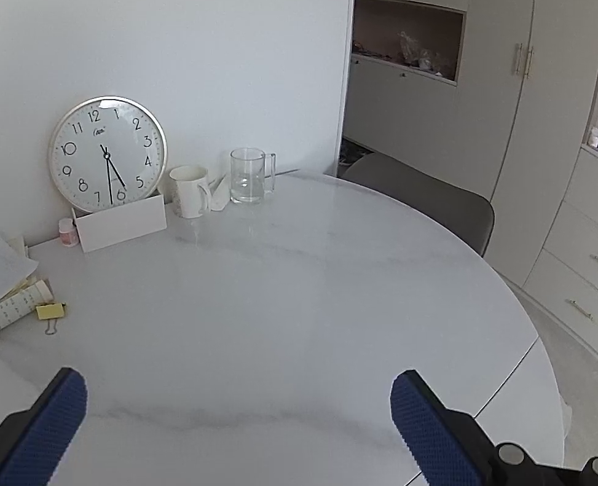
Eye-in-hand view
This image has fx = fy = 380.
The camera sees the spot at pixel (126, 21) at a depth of 62.3 centimetres.
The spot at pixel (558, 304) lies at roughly 178.9 centimetres from the camera.
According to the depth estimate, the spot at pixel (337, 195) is 101.6 centimetres from the camera.
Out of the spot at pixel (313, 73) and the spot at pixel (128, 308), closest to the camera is the spot at pixel (128, 308).
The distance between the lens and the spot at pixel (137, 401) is 45.0 centimetres.
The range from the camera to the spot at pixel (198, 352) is 53.9 centimetres.
